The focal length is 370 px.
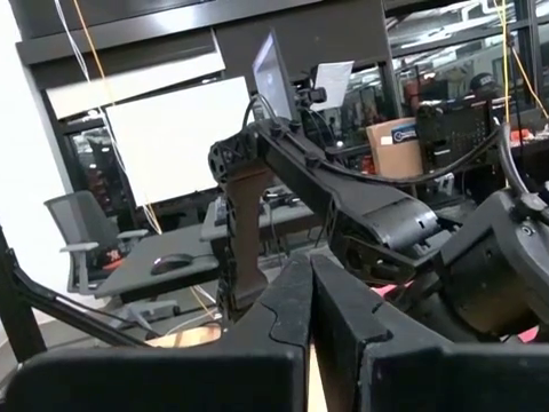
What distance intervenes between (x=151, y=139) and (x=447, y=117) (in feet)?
7.24

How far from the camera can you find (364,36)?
3411 mm

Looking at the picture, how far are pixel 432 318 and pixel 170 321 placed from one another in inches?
108.96

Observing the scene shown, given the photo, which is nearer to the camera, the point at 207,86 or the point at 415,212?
the point at 415,212

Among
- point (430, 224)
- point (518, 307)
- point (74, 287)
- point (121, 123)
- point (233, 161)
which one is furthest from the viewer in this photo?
point (121, 123)

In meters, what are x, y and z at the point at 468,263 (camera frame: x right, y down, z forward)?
(0.114, 0.034, 0.215)

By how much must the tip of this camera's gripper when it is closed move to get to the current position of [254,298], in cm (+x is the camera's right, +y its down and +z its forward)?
(-4.5, 13.5, 51.1)

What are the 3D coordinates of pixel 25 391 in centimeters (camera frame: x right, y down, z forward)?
(-2.4, 1.8, 3.5)

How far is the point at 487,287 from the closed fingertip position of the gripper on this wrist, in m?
0.14

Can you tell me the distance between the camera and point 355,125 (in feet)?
11.76

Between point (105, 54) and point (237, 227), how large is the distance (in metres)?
3.28

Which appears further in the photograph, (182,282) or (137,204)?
(137,204)

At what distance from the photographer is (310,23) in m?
3.34

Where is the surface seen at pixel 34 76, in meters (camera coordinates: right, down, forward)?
(-2.090, -1.133, 3.225)

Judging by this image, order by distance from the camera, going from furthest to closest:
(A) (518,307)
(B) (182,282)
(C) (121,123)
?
(C) (121,123) → (B) (182,282) → (A) (518,307)

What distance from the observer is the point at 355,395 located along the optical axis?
6.5 cm

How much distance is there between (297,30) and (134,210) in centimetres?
216.2

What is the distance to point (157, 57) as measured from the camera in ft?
10.57

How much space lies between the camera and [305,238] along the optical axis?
3.69 metres

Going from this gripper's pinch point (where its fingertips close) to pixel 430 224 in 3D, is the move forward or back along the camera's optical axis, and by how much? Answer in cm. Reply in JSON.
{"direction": "forward", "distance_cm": 18.3}

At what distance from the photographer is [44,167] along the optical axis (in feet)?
10.52

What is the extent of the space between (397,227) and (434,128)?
6.798ft

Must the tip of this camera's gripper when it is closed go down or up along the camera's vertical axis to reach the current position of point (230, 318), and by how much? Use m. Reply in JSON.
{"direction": "down", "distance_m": 0.175}

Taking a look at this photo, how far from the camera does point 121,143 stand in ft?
9.90

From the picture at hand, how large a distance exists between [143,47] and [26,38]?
97.9 centimetres

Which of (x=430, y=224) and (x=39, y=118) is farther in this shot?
(x=39, y=118)

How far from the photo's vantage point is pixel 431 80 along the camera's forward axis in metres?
3.65
